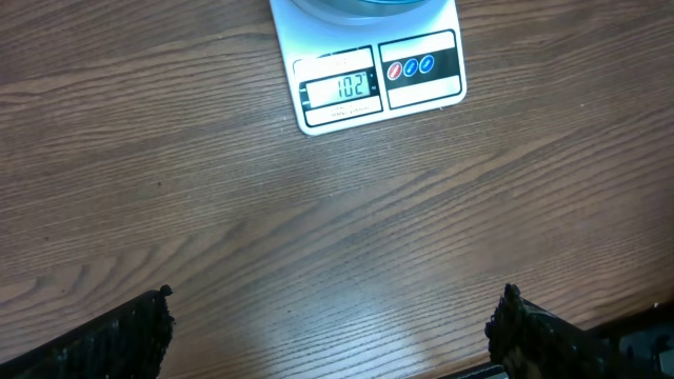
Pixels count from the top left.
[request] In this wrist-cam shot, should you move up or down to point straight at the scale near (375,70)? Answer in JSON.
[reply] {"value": "up"}
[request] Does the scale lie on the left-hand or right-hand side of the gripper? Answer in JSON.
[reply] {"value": "right"}
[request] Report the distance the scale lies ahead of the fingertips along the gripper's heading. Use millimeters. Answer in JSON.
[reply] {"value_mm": 236}
